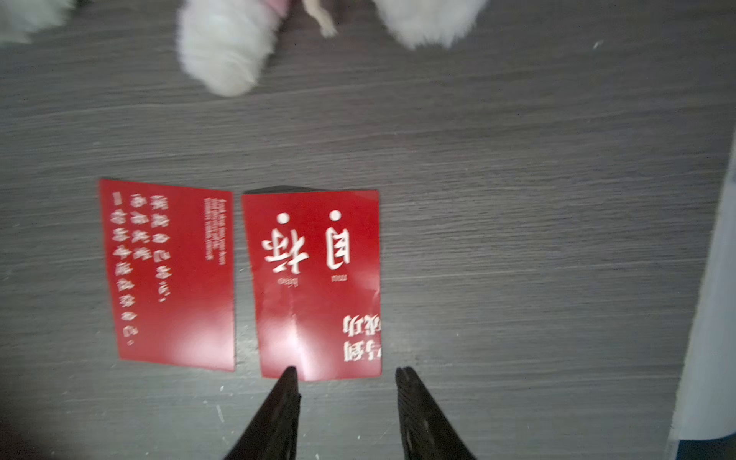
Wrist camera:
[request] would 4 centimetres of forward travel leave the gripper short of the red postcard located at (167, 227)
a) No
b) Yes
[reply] b)
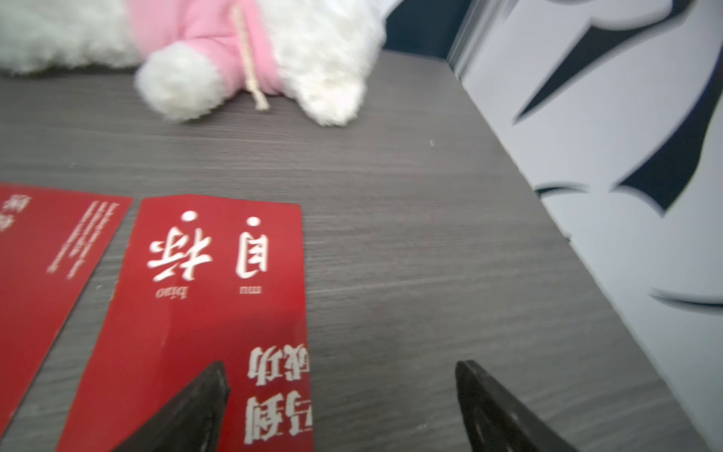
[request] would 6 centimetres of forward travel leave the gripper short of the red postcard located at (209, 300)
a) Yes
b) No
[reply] b)
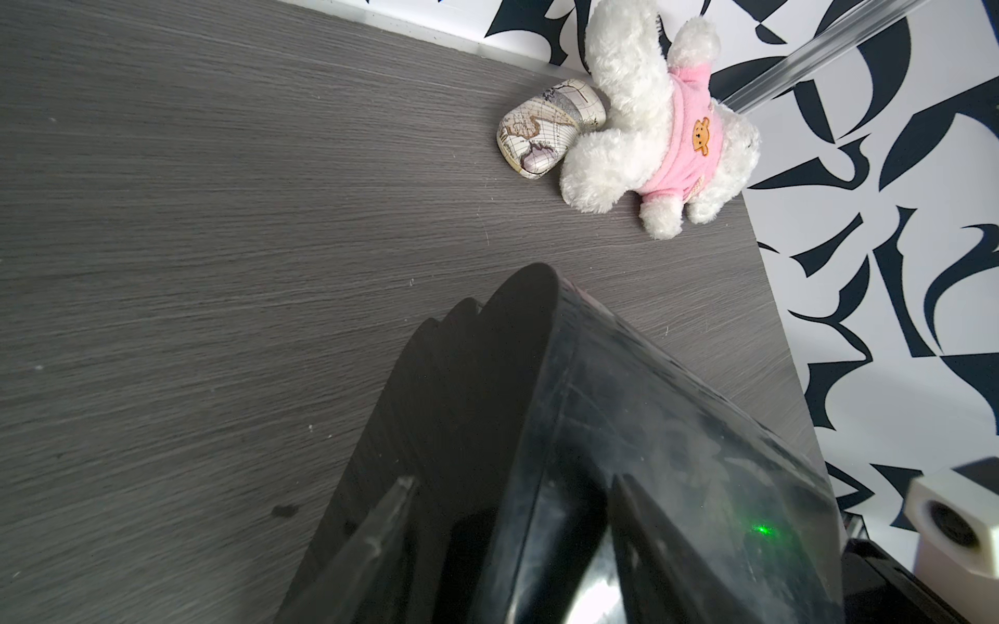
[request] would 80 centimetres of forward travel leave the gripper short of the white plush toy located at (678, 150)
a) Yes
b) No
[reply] b)
